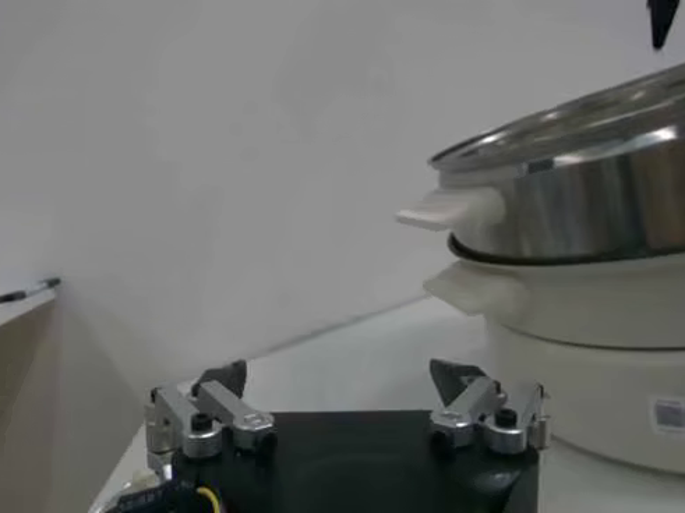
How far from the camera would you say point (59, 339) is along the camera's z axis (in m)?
0.680

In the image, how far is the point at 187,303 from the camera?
68.6 cm

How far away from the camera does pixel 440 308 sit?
0.655 meters

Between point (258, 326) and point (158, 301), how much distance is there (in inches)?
6.20

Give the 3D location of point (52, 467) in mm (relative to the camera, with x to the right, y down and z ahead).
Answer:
(-482, 350, 723)

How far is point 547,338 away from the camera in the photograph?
30.0 cm

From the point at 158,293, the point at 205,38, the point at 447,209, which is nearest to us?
the point at 447,209

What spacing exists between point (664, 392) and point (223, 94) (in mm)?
586

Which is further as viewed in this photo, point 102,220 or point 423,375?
point 102,220

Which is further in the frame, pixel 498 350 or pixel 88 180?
pixel 88 180

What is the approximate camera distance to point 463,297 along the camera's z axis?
12.25 inches

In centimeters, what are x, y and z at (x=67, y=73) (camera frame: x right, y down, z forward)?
(-37.7, -25.1, 60.4)

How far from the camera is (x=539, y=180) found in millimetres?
260

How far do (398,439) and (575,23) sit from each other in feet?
2.276

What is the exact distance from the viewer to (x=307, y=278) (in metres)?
0.694

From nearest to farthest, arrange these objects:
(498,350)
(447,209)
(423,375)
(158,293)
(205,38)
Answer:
(447,209) < (498,350) < (423,375) < (205,38) < (158,293)

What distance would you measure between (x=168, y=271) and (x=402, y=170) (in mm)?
378

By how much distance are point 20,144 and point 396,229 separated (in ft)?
1.813

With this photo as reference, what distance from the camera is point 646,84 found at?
0.429 metres

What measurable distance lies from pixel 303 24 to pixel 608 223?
1.691 feet

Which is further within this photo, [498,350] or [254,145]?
[254,145]

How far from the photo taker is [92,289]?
66.9 cm

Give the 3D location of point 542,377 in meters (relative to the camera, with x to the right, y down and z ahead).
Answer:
(0.134, 0.081, 0.315)
